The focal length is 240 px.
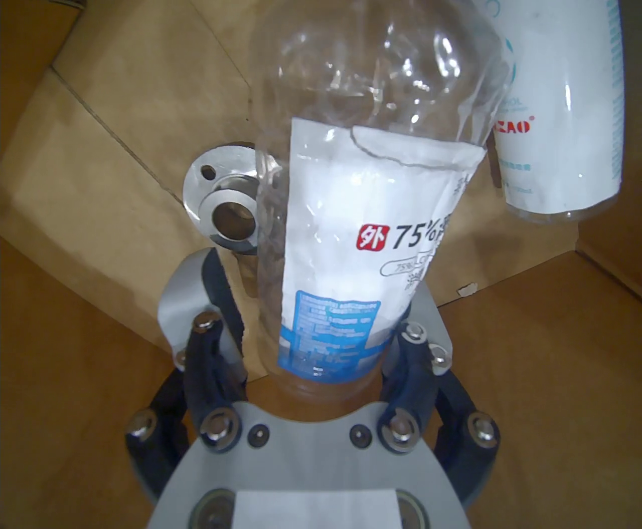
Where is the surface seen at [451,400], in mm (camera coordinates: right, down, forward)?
(44, 43, 73)

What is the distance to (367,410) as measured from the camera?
63 mm

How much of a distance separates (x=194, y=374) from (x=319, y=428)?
0.132ft

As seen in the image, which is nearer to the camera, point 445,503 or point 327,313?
point 445,503

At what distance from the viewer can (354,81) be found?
5.4cm

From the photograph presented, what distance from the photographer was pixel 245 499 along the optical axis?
0.156 ft

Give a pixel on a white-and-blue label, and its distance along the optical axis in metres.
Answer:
(351,261), 0.069 metres

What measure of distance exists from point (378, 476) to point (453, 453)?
0.027 metres

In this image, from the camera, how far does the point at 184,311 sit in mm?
88

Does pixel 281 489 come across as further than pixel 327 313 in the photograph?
No

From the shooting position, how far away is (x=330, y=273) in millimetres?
72

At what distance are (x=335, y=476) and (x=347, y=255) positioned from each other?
0.174 ft

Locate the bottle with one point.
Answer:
[371,75]

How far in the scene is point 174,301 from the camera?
88 millimetres

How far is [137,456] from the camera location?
60mm

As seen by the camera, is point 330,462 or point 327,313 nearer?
point 330,462

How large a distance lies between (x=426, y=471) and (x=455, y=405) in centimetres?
2.7

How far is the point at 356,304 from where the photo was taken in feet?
0.255

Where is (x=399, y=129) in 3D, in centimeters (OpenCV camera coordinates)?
(2.1, -3.2, 5.5)
